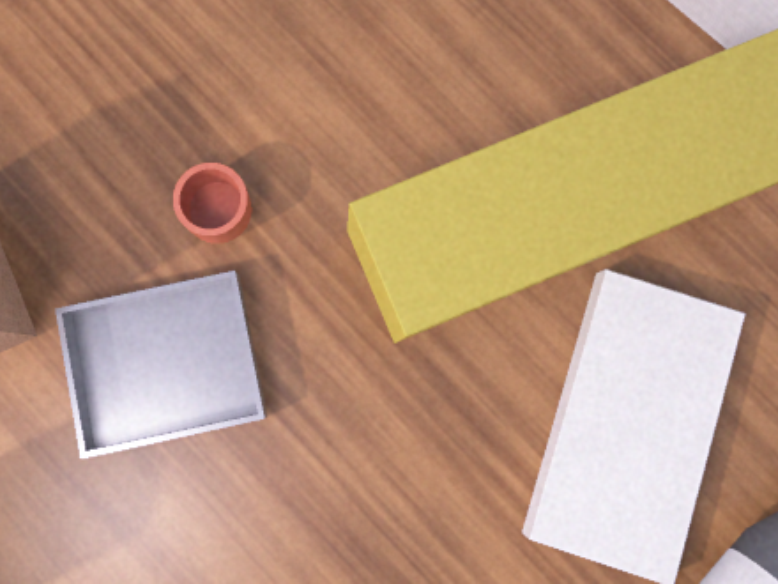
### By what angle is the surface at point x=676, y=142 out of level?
approx. 0°

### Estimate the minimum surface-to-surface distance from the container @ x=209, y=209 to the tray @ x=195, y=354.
approx. 18 millimeters

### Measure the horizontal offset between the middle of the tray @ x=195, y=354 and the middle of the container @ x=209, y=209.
approx. 87 millimeters

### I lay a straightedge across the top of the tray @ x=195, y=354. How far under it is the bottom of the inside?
approx. 19 millimeters

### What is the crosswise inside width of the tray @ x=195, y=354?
approx. 71 millimeters

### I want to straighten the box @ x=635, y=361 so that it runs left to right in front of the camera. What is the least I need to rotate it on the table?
approx. 72°

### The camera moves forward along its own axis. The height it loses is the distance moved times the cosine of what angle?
approx. 6°

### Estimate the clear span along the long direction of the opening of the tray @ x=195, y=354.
approx. 89 millimeters

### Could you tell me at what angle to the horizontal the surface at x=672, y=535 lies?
approx. 0°

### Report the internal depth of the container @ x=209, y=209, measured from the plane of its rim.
approx. 31 millimeters

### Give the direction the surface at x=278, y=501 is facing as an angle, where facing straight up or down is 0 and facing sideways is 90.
approx. 0°

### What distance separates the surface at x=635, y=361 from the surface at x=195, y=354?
approx. 229 millimeters

